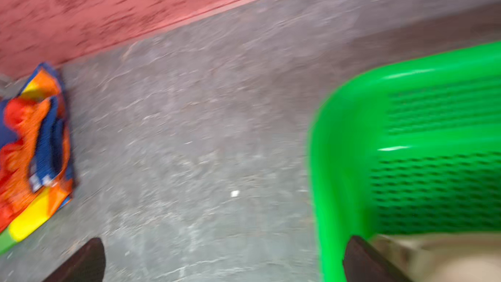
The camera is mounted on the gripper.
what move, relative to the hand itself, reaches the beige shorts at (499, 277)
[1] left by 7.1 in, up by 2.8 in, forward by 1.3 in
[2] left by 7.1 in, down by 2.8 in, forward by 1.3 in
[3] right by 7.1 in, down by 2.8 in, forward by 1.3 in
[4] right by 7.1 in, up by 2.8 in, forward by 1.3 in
3
